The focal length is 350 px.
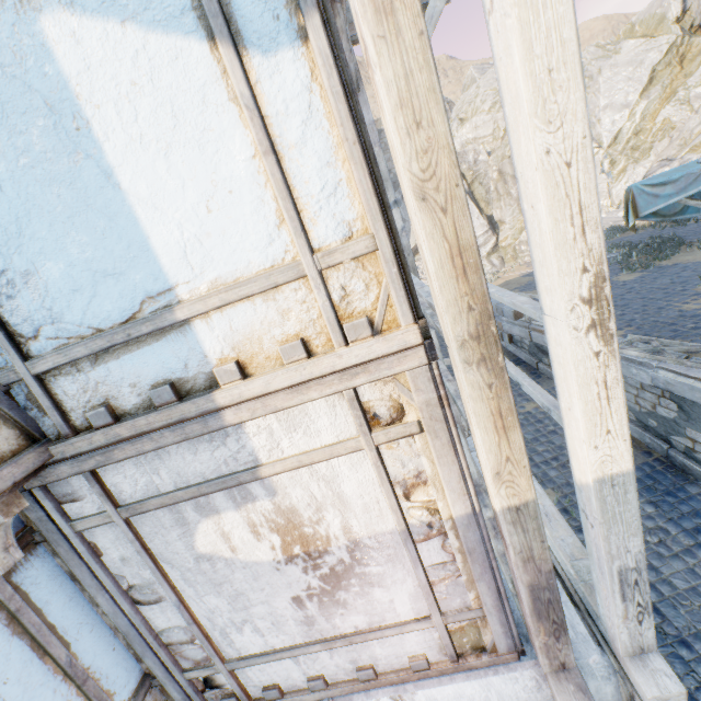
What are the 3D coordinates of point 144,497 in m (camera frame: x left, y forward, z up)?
(1.53, 2.59, -1.09)

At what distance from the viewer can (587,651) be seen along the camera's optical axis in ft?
9.44

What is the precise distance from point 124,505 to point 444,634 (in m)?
2.76

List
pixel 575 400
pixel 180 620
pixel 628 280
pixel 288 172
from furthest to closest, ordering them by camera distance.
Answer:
pixel 628 280, pixel 180 620, pixel 575 400, pixel 288 172

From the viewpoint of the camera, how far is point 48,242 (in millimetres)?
2027

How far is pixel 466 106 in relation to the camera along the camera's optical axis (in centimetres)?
3453

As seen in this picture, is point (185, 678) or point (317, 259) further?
point (185, 678)

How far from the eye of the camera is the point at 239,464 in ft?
8.14

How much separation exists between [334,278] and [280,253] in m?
0.34

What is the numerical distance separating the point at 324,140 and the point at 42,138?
4.92 feet

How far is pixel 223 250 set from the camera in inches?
79.3

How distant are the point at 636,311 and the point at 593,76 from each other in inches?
1095

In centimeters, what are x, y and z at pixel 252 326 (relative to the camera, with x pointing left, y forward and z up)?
(60, 216, 14)

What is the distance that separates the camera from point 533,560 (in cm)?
243

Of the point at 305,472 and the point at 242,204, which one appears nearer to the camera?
the point at 242,204

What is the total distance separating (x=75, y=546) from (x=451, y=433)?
118 inches

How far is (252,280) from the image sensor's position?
6.66 feet

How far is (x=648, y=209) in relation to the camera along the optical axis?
36.6 ft

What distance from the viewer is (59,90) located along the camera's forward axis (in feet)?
5.86

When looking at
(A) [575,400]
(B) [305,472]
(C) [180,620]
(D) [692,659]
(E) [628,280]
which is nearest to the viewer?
(A) [575,400]

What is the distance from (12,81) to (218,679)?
184 inches

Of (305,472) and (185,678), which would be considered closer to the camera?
(305,472)

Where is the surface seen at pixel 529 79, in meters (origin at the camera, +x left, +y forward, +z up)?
(-0.80, 1.56, 1.21)
